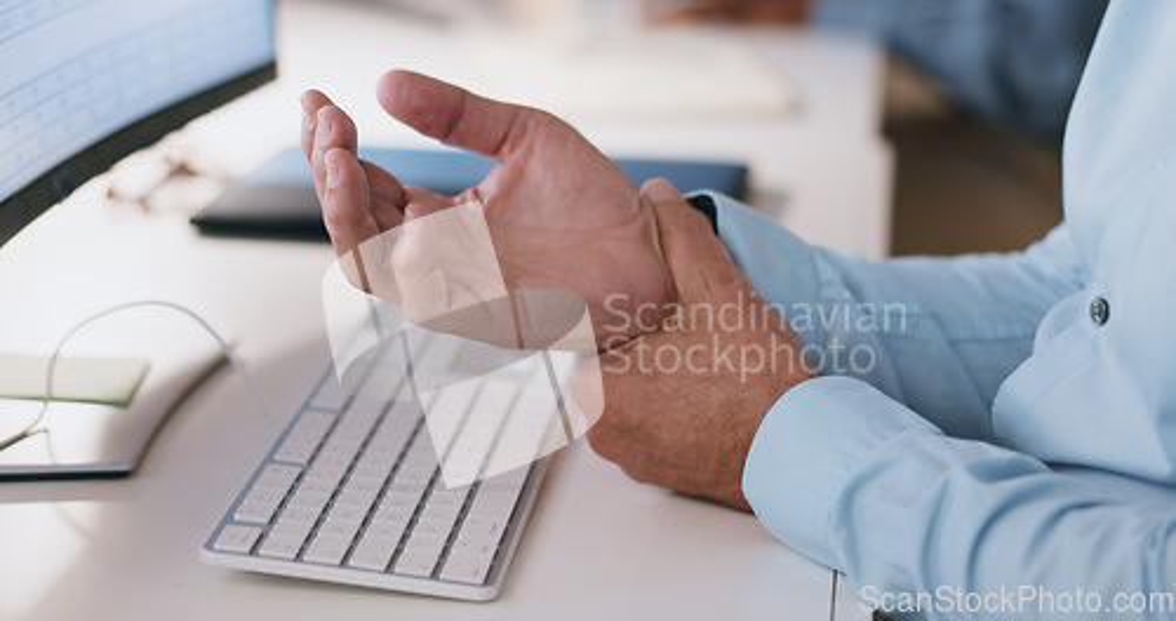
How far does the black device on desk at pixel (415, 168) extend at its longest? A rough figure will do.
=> 31 centimeters
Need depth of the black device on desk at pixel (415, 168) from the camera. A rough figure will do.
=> 96 centimeters
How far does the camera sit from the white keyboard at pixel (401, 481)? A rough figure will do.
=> 68 centimeters
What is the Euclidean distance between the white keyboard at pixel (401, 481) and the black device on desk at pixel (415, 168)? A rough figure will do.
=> 32 centimeters
